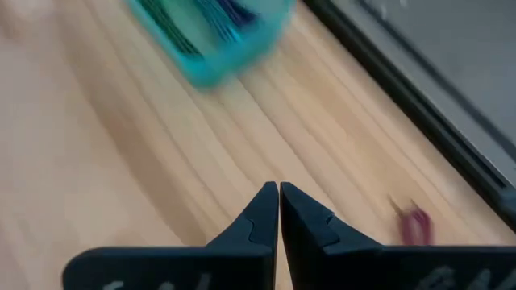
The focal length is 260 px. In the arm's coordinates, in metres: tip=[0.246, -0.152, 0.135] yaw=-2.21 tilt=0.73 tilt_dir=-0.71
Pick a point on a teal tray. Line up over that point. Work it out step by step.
Teal tray: pixel (206, 68)
Going straight down, the gripper lands at: (256, 223)
Gap right in the picture ≈ -0.052 m
Gap up in the picture ≈ 0.141 m
Picture right, in the arm's axes = (cos(yaw), sin(yaw)) = (cos(-2.21), sin(-2.21)) = (-0.597, -0.803)
Picture up, in the arm's axes = (-sin(yaw), cos(yaw)) = (0.803, -0.597)
Move = gap right × picture right + gap up × picture up = -0.052 × (-0.597, -0.803) + 0.141 × (0.803, -0.597) = (0.144, -0.042) m
Goal = tip + move = (0.246, -0.152) + (0.144, -0.042) = (0.390, -0.194) m
Distance to move = √(0.144² + (-0.042)²) = 0.150 m
Lined up before the move (within 0.02 m)? 0.150 ≥ 0.02, so no
